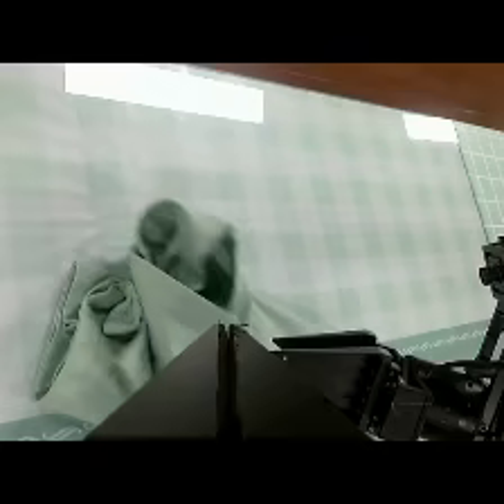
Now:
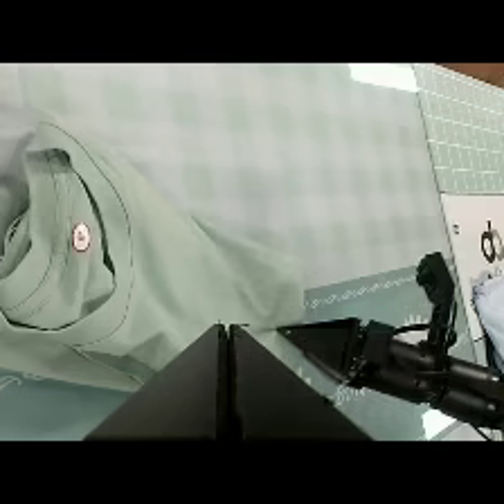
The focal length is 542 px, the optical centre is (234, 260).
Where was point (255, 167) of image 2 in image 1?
[298, 233]
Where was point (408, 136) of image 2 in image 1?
[454, 195]
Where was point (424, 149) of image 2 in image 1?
[471, 208]
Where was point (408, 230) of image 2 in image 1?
[457, 288]
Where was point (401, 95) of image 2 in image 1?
[445, 157]
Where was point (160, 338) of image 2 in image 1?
hidden
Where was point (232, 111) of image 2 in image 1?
[276, 182]
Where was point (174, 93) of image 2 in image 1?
[221, 169]
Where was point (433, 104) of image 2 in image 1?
[479, 163]
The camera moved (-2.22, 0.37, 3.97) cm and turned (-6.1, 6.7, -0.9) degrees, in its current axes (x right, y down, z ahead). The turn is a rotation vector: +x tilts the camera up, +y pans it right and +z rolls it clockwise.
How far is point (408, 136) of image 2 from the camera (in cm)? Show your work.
In image 1: (454, 195)
Lens distortion: small
Without the rotation = (454, 195) rotated by (6.1, -6.7, 0.9) degrees = (388, 142)
Parallax in x = 388 - 408 = -20 px
Pixels from centre = 388 - 234 = 154 px
Depth = (focal length × move right - pixels from centre × move ahead) / parallax = (542 × (-2.22) - 154 × 3.97) / (-20) = (-1203.24 - 611.38) / (-20) = -1814.62 / (-20) = 90.7 cm
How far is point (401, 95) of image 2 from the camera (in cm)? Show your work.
In image 1: (445, 157)
Lens distortion: small
Without the rotation = (445, 157) rotated by (6.1, -6.7, 0.9) degrees = (381, 104)
Parallax in x = 381 - 401 = -20 px
Pixels from centre = 381 - 234 = 147 px
Depth = (focal length × move right - pixels from centre × move ahead) / parallax = (542 × (-2.22) - 147 × 3.97) / (-20) = (-1203.24 - 583.59) / (-20) = -1786.83 / (-20) = 89.3 cm
